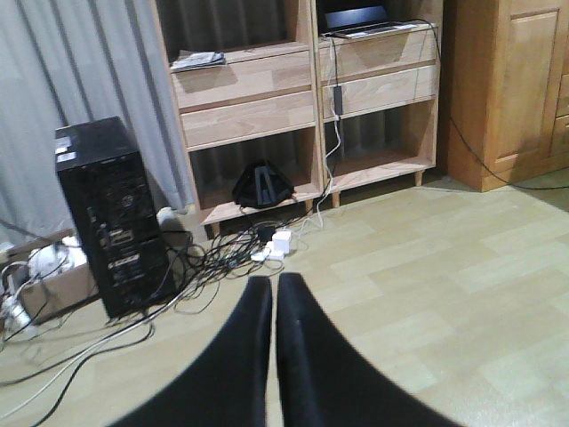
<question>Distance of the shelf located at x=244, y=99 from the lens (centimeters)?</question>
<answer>The shelf located at x=244, y=99 appears at a camera distance of 174.9 cm.</answer>
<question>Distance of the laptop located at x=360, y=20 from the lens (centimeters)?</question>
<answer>The laptop located at x=360, y=20 appears at a camera distance of 194.2 cm.</answer>
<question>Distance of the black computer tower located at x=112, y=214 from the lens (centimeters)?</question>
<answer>The black computer tower located at x=112, y=214 appears at a camera distance of 143.2 cm.</answer>
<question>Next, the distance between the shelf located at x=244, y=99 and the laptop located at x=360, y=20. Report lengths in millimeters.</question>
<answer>The estimated distance from the laptop located at x=360, y=20 to the shelf located at x=244, y=99 is 659 mm.</answer>
